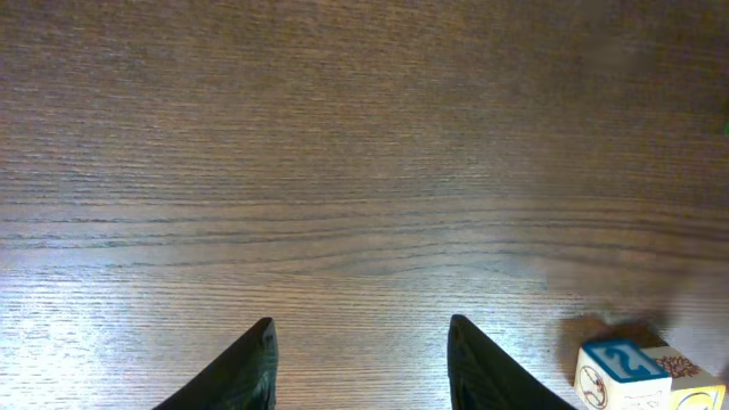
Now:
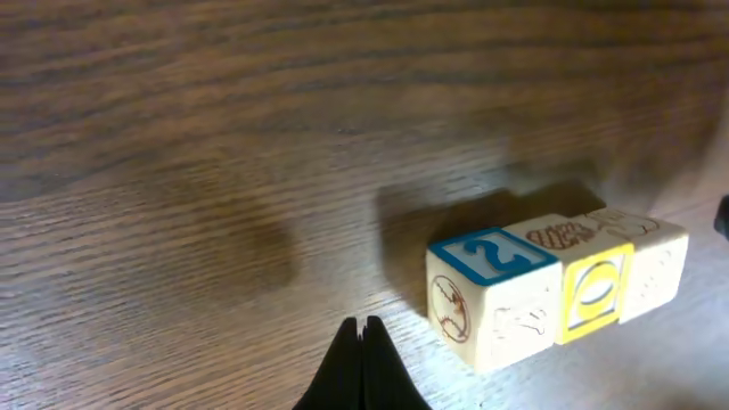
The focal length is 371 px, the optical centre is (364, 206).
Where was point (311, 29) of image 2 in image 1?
[518, 229]
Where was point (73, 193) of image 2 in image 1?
[393, 279]
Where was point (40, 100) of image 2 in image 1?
[399, 241]
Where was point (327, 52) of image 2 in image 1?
[522, 241]
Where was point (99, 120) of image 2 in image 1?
[416, 252]
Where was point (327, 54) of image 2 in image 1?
[521, 241]
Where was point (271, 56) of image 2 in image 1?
[495, 238]
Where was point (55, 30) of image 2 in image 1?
[417, 217]
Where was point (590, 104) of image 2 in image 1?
[674, 292]
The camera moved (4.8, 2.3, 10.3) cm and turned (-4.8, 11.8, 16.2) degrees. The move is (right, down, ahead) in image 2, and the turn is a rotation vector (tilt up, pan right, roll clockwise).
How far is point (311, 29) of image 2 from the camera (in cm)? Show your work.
In image 1: (518, 229)
Lens distortion: small
With the camera's turn undone = (518, 229) rotated by (4.8, -11.8, -16.2) degrees = (432, 167)
Shift in y = 167 - 29 = 138 px
Pixels from centre = 167 - 206 = -39 px
Depth = (focal length * move down - pixels from centre * move ahead) / shift = (371 * 2.3 - (-39) * 10.3) / 138 = (853.3 - (-401.7)) / 138 = 1255 / 138 = 9.1 cm
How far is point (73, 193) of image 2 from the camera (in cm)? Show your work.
In image 1: (393, 279)
Lens distortion: small
With the camera's turn undone = (393, 279) rotated by (4.8, -11.8, -16.2) degrees = (332, 247)
Shift in x = 332 - 73 = 259 px
Pixels from centre = 332 - 364 = -32 px
Depth = (focal length * move right - pixels from centre * move ahead) / shift = (371 * 4.8 - (-32) * 10.3) / 259 = (1780.8 - (-329.6)) / 259 = 2110.4 / 259 = 8.1 cm
